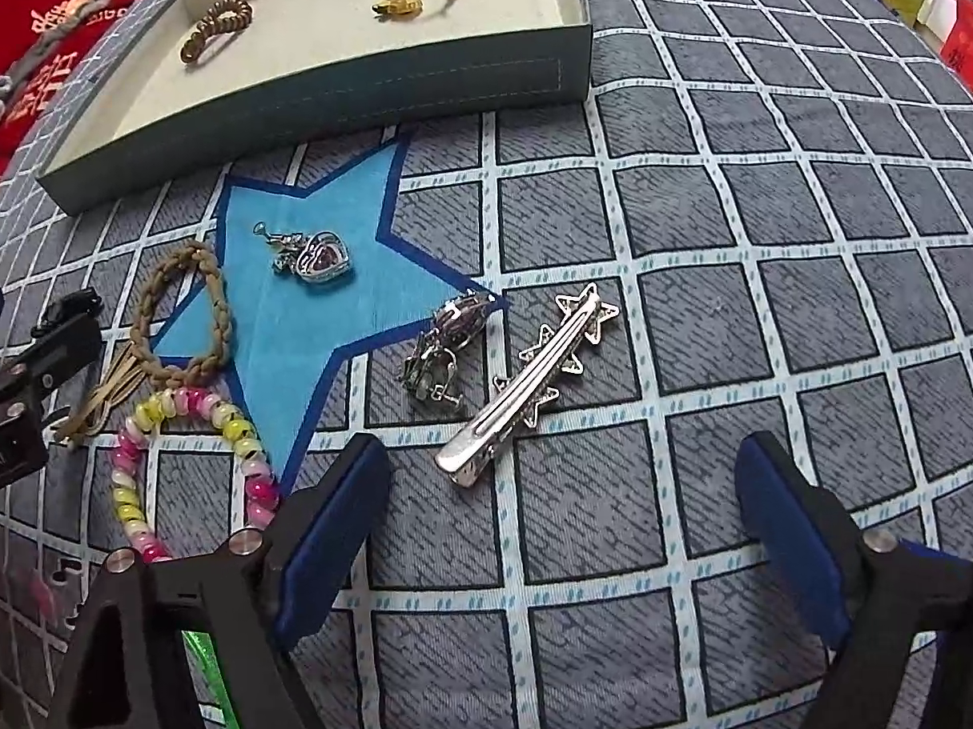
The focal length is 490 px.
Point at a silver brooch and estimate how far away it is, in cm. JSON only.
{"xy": [445, 342], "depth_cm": 12.6}
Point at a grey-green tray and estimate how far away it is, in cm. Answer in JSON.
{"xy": [332, 103], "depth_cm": 16.1}
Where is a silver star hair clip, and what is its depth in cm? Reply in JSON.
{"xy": [529, 382], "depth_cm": 12.2}
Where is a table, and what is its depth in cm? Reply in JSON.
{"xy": [814, 242], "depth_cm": 15.0}
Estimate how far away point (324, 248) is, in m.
0.145
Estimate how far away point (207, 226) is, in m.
0.157
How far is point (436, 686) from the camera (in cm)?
9.0
